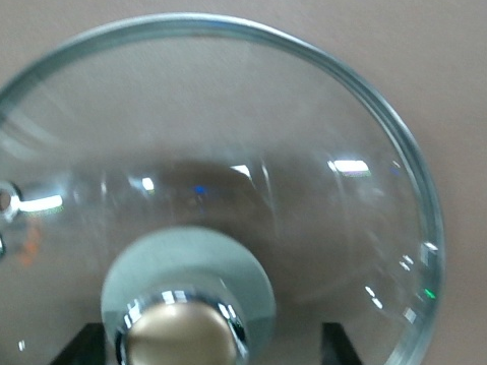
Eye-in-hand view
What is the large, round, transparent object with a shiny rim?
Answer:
A glass lid
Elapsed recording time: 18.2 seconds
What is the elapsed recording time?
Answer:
The elapsed recording time is 18.2 seconds.
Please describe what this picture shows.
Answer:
The picture shows a close view of a round glass lid with a metallic, tan-topped knob above a plain beige surface, with two dark gripper fingers at the bottom edge.
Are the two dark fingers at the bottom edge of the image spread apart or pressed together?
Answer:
Spread apart
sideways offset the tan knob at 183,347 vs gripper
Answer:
left by 0.9 cm
